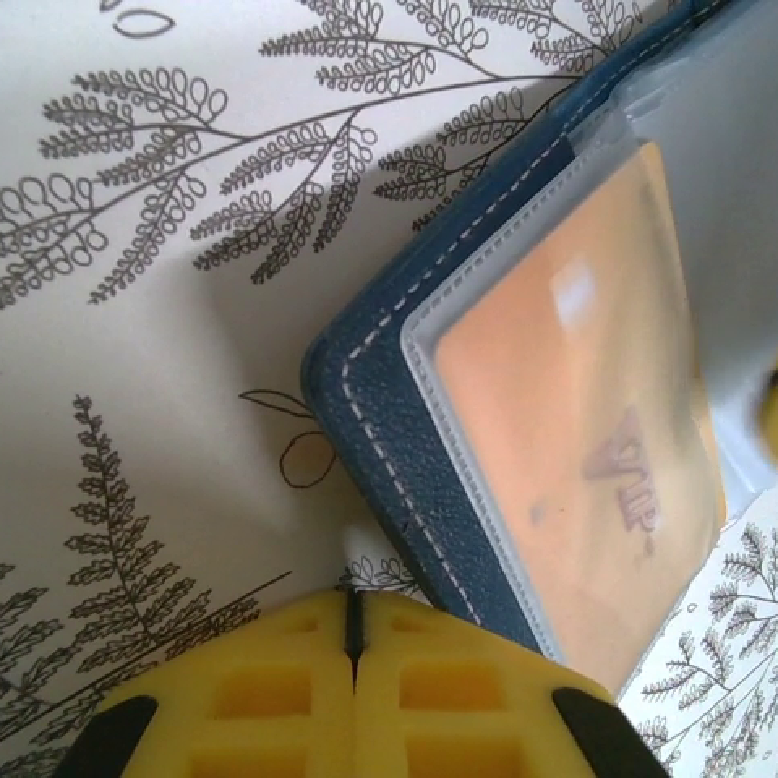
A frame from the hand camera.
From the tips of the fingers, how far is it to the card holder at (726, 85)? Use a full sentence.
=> From the end effector fingertips to the card holder at (726, 85) it is 11.0 cm.
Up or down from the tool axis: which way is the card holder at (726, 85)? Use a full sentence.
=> In gripper coordinates, pointing straight at the card holder at (726, 85) requires the gripper to move up.
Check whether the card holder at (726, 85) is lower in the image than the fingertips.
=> No.
